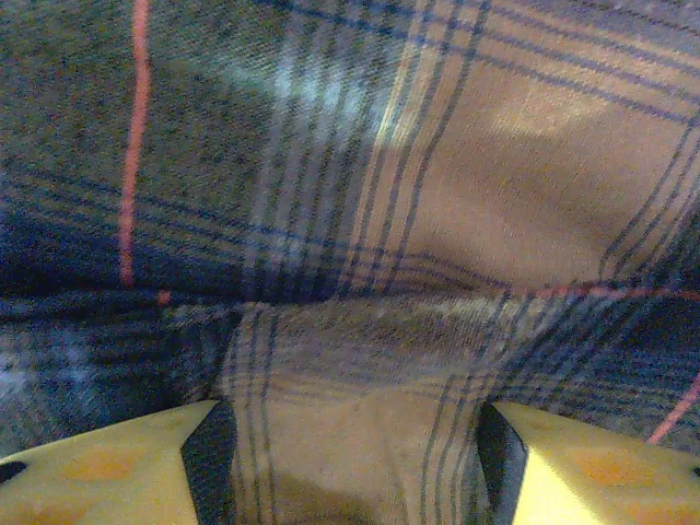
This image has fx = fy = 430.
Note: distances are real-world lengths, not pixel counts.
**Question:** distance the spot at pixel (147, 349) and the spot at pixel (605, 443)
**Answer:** Straight line: 0.083 metres.

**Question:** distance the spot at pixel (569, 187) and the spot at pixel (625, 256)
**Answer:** About 0.020 metres.

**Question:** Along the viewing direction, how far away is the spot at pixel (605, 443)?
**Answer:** The depth is 0.071 metres.

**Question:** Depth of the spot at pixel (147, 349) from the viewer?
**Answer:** Depth: 0.082 metres.

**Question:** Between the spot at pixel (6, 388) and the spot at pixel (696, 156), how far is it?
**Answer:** Looks like 0.130 metres.

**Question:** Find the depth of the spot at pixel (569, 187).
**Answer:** Around 0.075 metres.

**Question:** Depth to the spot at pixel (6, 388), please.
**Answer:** 0.078 metres or so.

